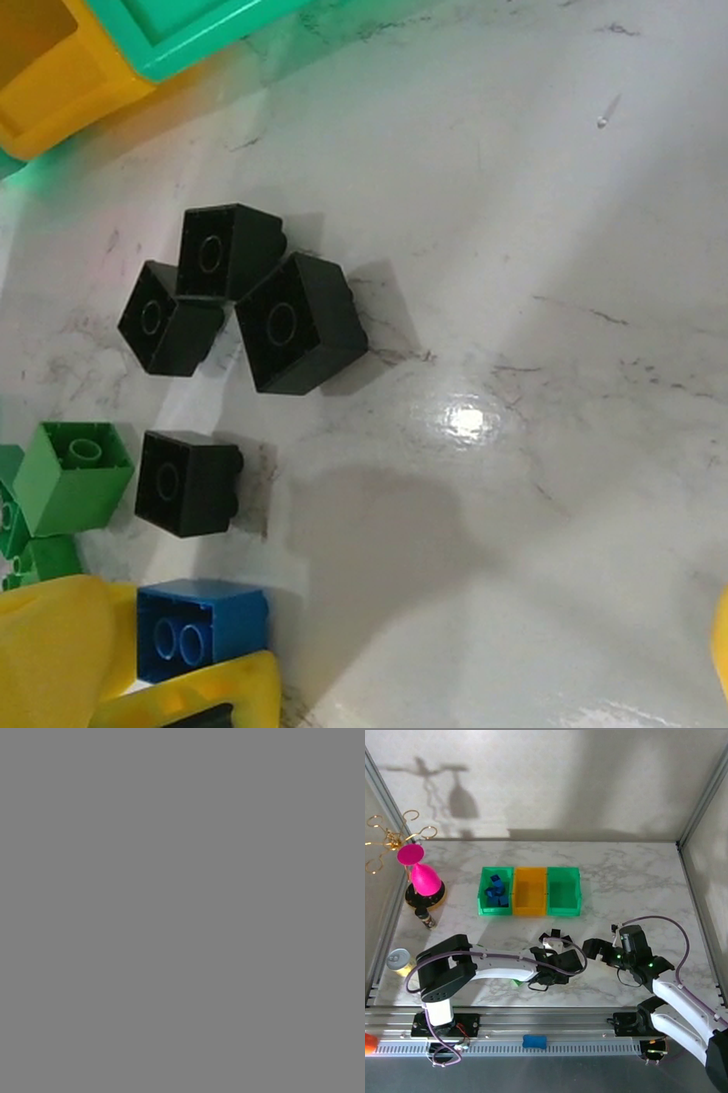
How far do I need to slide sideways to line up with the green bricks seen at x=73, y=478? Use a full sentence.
To be in line with the green bricks seen at x=73, y=478, the fingertips should slide 14.1 cm to the left.
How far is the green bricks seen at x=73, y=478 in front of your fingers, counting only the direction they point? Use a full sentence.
In the pointing direction, the distance still to close between the jaws and the green bricks seen at x=73, y=478 is 13.9 cm.
